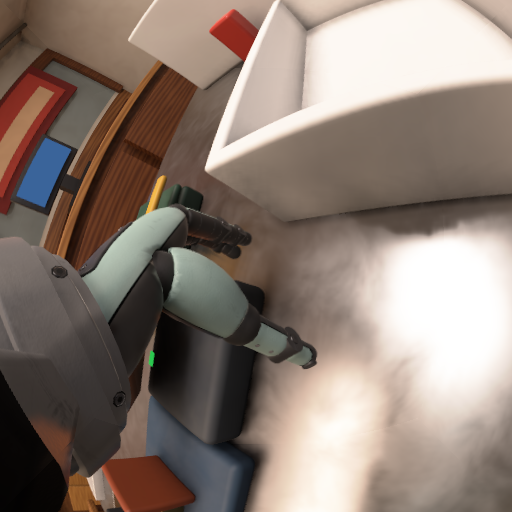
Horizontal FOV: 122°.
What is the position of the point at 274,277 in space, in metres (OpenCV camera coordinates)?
(0.017, 0.020, 0.220)

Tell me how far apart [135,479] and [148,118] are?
195.9cm

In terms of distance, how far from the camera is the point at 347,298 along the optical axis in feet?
0.546

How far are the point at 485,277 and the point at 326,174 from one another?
125mm

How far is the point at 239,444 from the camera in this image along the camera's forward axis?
0.183 metres

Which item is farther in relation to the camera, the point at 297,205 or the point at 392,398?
the point at 297,205

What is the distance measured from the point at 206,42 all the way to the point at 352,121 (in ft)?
1.992

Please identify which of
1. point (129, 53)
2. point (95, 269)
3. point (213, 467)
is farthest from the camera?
point (129, 53)

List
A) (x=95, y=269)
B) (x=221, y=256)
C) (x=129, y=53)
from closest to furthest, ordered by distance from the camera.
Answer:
(x=95, y=269) < (x=221, y=256) < (x=129, y=53)

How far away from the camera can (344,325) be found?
161 mm

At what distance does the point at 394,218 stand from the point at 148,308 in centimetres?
16.9

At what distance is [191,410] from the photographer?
17.7cm

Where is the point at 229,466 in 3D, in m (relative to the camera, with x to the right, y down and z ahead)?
(-0.023, 0.181, 0.149)

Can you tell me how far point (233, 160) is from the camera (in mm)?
144

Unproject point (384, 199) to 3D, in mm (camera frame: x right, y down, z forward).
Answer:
(92, -41, 152)

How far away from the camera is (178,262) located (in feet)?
0.249

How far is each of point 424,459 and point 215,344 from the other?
18.0cm

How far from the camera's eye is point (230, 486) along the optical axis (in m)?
0.140

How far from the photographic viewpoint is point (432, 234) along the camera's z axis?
0.439 ft

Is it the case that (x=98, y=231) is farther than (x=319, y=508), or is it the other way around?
(x=98, y=231)

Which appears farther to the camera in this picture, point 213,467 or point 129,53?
point 129,53

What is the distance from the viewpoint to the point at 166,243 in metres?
0.084

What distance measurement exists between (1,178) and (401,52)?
2.804m
